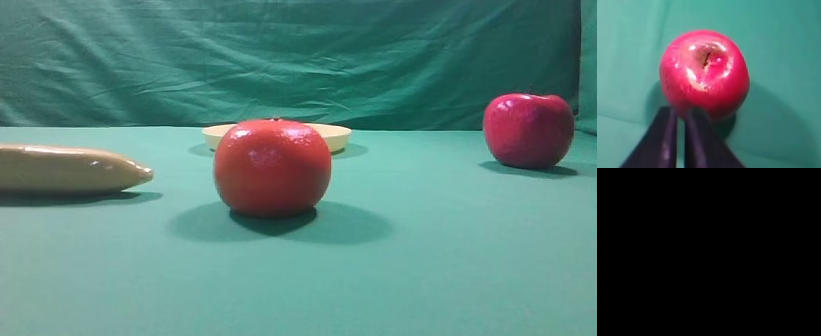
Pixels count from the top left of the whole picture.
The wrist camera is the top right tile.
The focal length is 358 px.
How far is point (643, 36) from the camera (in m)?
0.382
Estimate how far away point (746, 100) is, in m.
0.341
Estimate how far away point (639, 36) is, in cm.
38.2
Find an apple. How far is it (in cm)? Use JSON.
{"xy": [704, 74], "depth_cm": 28.3}
